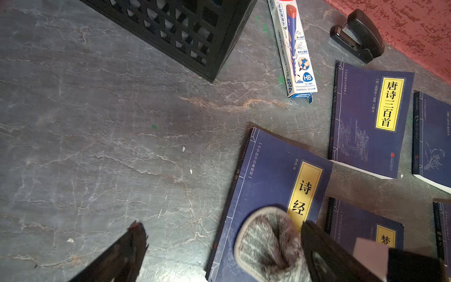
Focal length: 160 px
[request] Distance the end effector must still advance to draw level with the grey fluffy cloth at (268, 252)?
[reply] Approximately 5.6 cm.
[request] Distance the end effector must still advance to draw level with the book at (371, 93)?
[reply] Approximately 24.1 cm.
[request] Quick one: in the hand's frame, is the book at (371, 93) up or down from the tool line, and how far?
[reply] Up 2.7 cm.
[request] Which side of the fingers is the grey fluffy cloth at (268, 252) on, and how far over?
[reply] Right 5.6 cm.
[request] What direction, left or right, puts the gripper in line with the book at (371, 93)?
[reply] Right.
